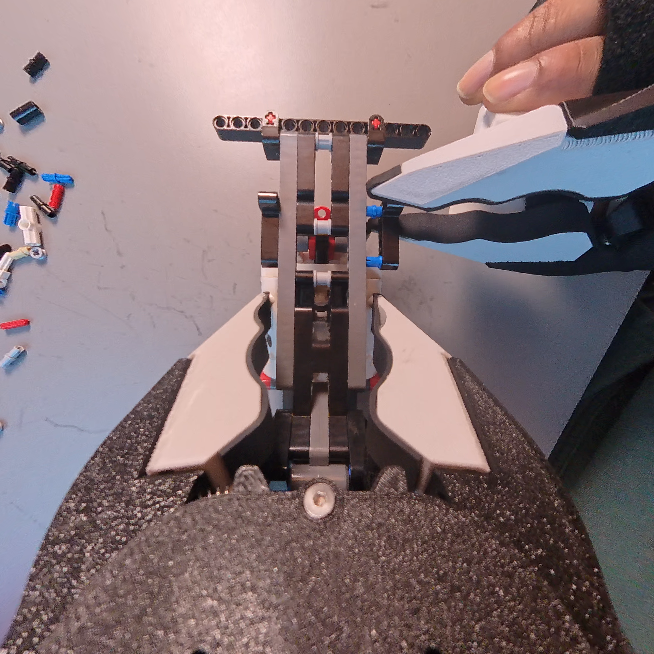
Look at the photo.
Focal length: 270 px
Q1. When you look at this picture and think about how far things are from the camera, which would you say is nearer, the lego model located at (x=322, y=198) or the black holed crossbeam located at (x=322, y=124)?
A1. the black holed crossbeam

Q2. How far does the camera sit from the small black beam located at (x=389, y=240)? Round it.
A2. 13 cm

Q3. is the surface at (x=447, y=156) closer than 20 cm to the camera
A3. yes

